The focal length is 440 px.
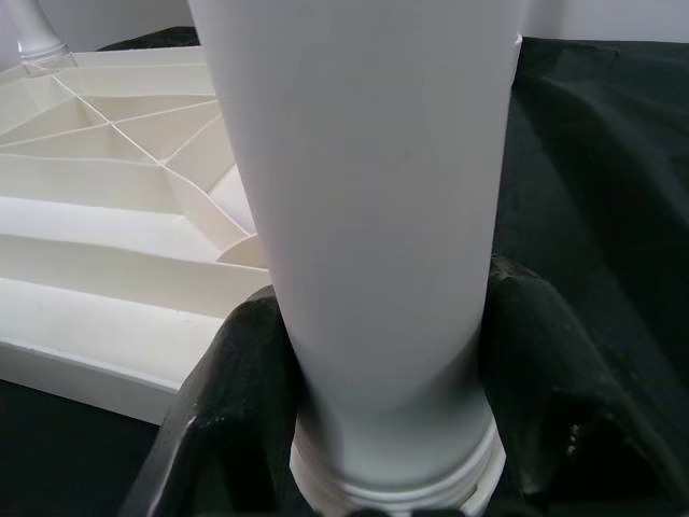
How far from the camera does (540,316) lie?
64 mm

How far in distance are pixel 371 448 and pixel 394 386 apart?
1.7 cm

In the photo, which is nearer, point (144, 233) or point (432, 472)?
point (432, 472)

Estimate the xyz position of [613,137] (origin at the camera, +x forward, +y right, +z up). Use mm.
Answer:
(287, 178, 77)

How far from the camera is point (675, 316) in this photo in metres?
0.178

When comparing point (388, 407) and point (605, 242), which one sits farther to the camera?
point (605, 242)

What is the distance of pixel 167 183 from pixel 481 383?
208 millimetres

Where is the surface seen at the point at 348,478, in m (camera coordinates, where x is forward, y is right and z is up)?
(0.081, 0.001, -0.042)

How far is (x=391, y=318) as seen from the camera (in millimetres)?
60

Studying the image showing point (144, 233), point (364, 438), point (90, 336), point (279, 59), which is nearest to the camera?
point (279, 59)

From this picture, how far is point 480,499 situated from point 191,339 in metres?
0.128

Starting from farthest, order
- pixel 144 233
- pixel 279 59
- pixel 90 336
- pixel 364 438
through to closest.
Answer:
pixel 144 233 > pixel 90 336 > pixel 364 438 > pixel 279 59

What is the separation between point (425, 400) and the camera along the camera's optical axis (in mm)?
70

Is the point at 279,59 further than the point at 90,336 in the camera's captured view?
No

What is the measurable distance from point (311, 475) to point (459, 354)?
0.041m

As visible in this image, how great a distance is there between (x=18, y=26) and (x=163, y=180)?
35.1cm

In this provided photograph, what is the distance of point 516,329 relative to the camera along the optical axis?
0.065 m

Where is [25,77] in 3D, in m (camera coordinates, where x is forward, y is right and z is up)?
(0.399, -0.292, 0.162)

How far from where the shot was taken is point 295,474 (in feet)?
0.289

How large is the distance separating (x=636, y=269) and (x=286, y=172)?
202mm

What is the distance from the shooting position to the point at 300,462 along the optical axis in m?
0.086

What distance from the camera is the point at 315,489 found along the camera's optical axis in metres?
0.086

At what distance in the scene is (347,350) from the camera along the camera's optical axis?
2.51 inches
